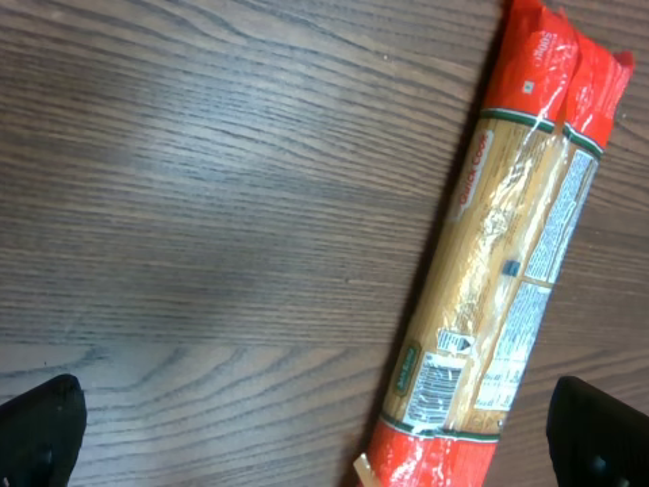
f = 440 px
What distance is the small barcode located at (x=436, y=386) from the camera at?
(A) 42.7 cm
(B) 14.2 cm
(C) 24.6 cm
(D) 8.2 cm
C
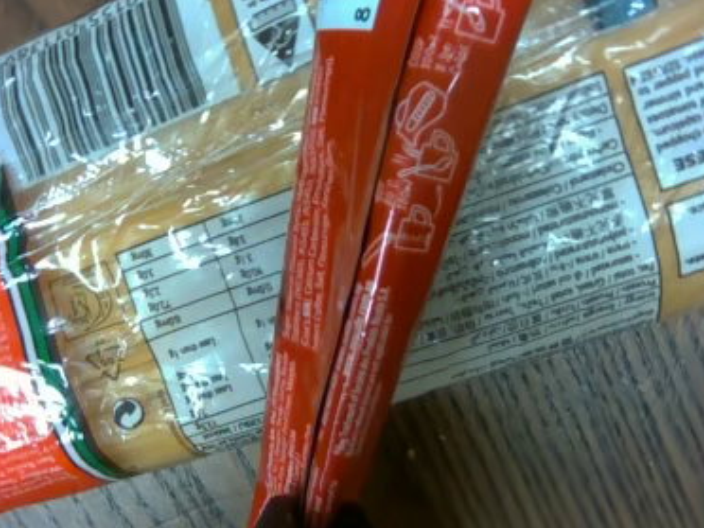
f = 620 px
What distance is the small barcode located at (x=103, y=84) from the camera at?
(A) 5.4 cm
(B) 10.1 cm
B
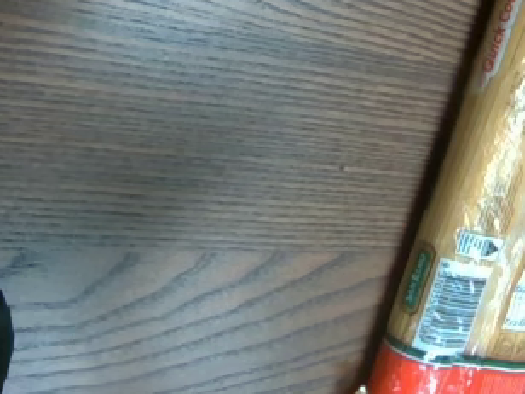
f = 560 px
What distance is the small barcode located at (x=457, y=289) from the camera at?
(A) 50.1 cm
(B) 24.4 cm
B
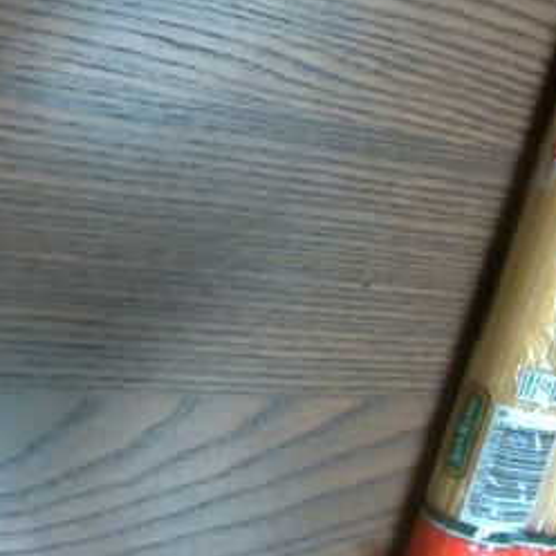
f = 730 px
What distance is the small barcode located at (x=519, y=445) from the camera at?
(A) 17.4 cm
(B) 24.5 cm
B
